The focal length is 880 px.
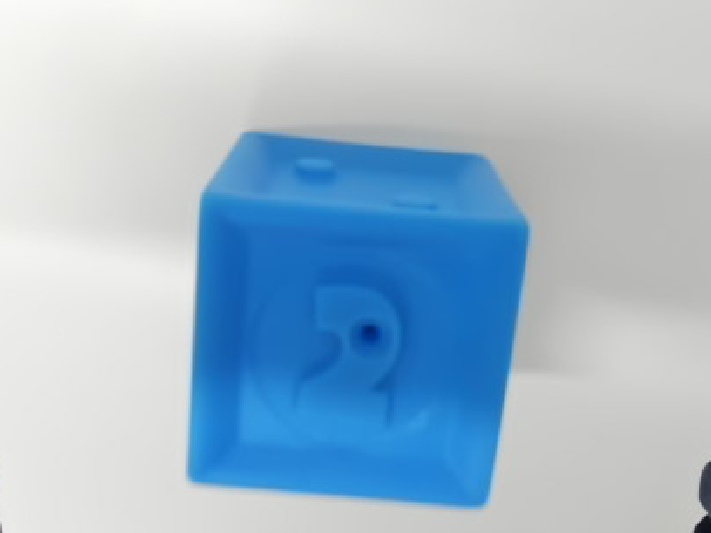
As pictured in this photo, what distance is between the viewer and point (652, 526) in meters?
0.219

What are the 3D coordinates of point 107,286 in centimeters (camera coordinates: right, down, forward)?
(-5.7, 0.5, 20.2)

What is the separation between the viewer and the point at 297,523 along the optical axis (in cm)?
22.0

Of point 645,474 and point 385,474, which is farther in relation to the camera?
point 645,474

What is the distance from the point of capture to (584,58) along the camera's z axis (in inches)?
7.27

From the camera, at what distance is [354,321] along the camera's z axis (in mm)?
149

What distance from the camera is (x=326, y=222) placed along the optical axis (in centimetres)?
14.5

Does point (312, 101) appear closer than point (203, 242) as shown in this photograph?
No

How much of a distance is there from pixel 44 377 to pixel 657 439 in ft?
0.478

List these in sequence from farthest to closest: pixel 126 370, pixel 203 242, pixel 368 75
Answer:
pixel 126 370 > pixel 368 75 > pixel 203 242

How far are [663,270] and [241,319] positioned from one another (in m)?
0.101

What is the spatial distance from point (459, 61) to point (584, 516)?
4.52 inches

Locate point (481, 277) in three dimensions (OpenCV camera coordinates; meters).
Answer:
(0.021, 0.002, 0.147)

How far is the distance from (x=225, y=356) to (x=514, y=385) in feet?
0.271

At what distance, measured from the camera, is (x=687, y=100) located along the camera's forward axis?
0.187 m

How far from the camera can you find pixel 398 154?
0.613 ft

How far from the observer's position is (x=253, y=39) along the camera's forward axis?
0.185m

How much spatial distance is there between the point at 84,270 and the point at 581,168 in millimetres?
113

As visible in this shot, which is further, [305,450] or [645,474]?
[645,474]

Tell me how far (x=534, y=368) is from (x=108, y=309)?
3.91 inches

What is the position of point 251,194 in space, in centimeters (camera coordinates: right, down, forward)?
(-1.7, -1.2, 14.5)

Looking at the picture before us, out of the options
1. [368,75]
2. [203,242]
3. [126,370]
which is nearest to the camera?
[203,242]

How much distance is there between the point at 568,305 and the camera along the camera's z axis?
0.661ft
